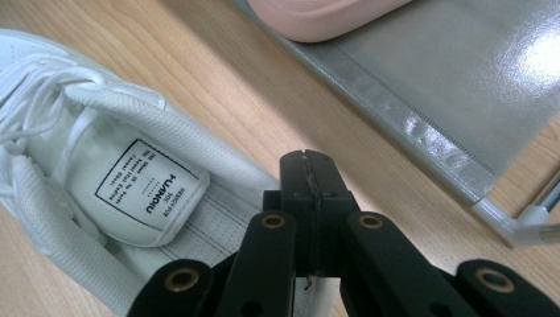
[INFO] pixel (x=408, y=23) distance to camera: 0.23 meters
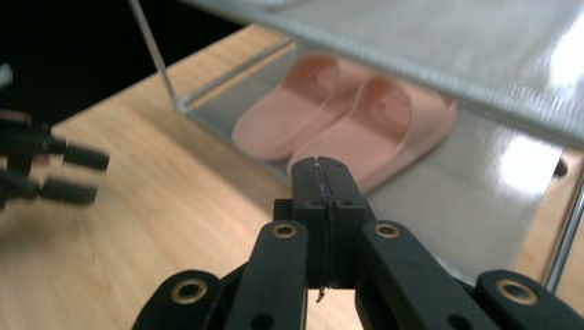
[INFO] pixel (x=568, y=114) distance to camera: 0.13 meters
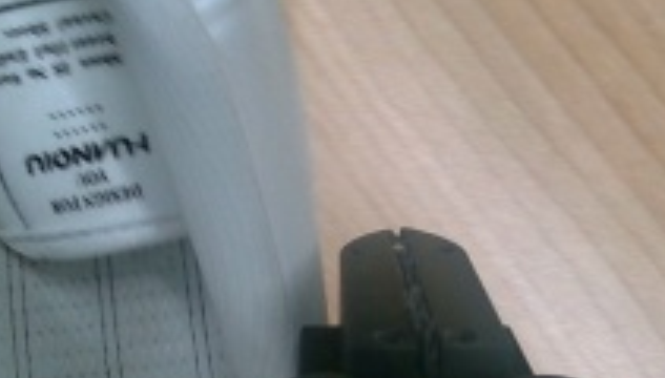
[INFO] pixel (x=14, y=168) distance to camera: 0.16 meters
